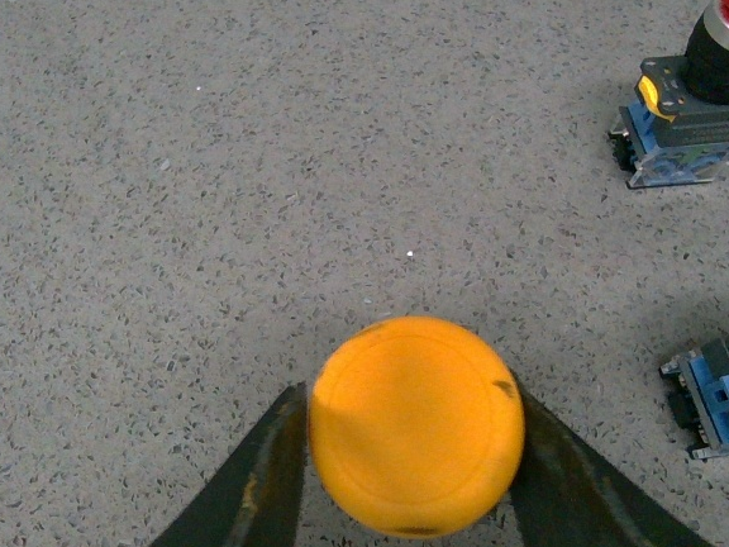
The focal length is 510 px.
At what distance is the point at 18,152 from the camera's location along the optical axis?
8.62 inches

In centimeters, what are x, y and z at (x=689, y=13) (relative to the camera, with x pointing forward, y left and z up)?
(24.4, -15.2, 12.2)

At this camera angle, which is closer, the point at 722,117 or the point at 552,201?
the point at 722,117

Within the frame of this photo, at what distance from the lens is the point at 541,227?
0.630 feet

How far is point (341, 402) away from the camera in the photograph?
88mm

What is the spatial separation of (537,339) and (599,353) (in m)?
0.02

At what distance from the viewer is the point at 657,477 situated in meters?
0.15

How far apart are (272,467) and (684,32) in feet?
0.88

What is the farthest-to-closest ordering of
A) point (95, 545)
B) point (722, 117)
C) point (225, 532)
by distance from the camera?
point (722, 117)
point (95, 545)
point (225, 532)

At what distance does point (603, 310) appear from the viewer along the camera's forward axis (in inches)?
6.90

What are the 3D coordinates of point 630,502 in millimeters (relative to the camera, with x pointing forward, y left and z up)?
(68, -36, -31)

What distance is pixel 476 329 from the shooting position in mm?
173

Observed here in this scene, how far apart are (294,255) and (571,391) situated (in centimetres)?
10.6

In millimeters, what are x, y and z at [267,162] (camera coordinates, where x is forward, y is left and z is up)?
(211, 40, 46)

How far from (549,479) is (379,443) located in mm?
27

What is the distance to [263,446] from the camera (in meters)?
0.08

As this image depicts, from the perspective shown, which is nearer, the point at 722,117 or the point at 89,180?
the point at 722,117

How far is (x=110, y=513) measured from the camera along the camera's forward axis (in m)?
0.15

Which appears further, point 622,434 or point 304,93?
point 304,93

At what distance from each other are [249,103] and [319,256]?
0.287ft

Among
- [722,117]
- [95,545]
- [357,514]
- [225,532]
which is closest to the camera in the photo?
[225,532]

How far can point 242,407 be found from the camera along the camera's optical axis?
0.533ft

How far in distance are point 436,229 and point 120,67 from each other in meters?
0.17
